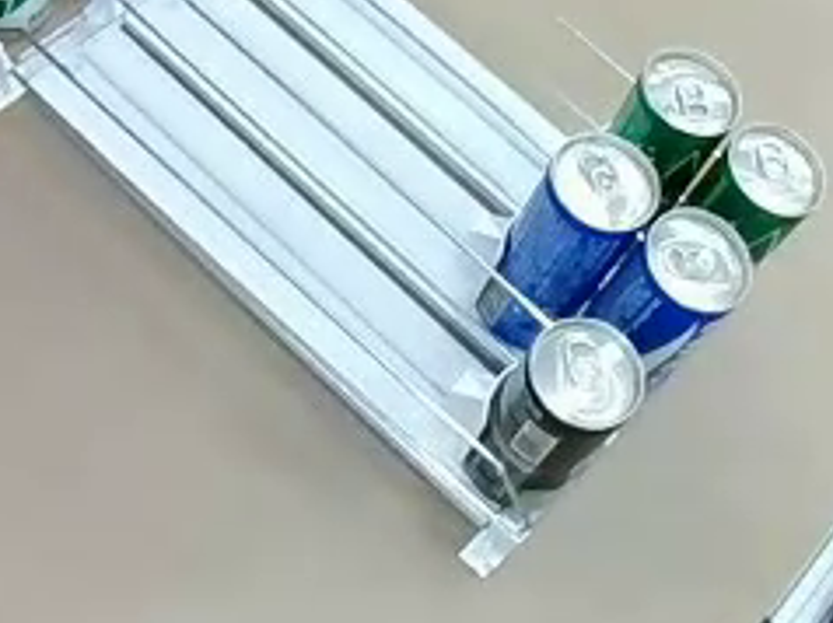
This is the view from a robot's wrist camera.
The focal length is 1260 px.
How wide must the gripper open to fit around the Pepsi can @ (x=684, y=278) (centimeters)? 4.6 centimeters
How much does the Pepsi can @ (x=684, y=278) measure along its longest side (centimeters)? 6.9 centimeters
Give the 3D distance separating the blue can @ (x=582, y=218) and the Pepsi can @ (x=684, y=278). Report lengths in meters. 0.052 meters
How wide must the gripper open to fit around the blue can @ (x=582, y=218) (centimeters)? 4.7 centimeters
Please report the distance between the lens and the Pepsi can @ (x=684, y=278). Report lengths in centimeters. 54.9 centimeters
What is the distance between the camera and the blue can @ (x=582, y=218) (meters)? 0.549 meters
